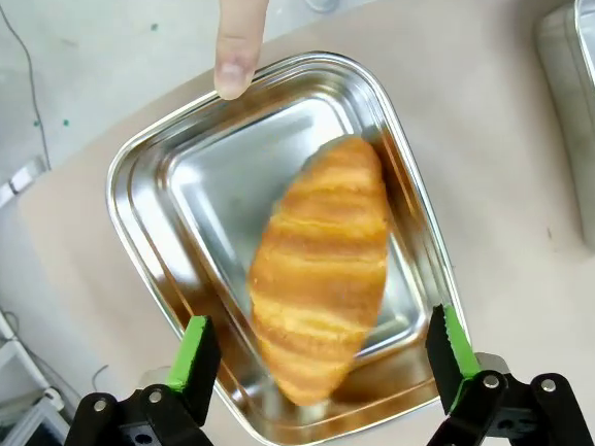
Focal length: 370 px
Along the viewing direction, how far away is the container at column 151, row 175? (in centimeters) Around 18.1cm.
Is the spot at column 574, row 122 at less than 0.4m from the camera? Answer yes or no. Yes.
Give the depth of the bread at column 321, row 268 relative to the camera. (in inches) Around 6.5in.
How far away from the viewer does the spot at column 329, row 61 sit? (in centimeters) Around 13.6cm.
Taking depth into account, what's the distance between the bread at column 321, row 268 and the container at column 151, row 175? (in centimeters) Around 9.7cm.
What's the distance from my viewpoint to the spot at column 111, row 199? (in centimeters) Around 15.0cm.
